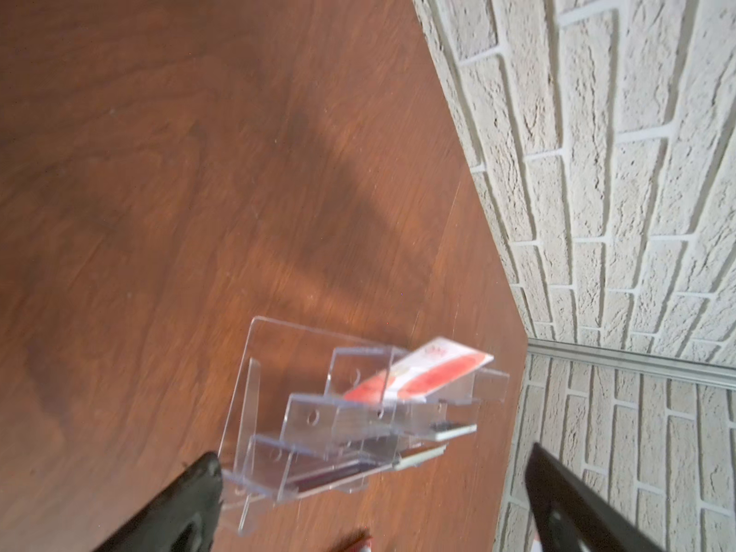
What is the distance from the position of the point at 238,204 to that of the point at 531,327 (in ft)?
2.649

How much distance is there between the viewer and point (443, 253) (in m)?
0.377

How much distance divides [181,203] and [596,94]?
1.261 feet

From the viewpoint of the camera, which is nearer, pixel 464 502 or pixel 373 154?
pixel 373 154

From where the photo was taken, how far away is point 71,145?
0.120 metres

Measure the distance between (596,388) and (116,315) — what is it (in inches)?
36.46

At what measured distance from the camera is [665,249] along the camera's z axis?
17.26 inches

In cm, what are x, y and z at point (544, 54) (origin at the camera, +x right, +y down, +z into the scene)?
(17.1, -19.9, 30.0)

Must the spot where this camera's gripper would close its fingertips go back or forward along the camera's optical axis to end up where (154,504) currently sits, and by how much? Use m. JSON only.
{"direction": "back", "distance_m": 0.021}

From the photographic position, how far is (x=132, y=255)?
0.135 meters

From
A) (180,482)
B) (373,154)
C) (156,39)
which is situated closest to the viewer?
(180,482)

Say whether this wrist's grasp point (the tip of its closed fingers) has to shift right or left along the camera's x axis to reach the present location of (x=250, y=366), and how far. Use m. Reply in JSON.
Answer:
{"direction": "left", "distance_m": 0.069}

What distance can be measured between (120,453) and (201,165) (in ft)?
0.418

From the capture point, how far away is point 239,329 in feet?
0.570

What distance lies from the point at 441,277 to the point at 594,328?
1.779 ft

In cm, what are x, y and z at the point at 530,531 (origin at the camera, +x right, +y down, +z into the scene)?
(36.4, 53.5, 66.0)

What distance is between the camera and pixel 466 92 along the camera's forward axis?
1.160 feet

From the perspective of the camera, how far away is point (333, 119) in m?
0.223

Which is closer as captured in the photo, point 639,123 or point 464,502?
point 639,123

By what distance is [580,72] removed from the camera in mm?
302

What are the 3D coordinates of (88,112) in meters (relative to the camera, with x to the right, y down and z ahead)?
(-0.107, -0.059, 0.123)

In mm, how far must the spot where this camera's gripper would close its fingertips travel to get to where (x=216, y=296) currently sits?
116

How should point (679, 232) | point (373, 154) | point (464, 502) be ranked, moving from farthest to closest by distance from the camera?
1. point (464, 502)
2. point (679, 232)
3. point (373, 154)

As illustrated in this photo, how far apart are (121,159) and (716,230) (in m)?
0.602

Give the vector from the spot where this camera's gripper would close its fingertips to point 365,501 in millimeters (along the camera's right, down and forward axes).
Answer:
(-3, 139, 183)

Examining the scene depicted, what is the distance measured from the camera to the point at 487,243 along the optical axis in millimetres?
506

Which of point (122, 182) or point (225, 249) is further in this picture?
point (225, 249)
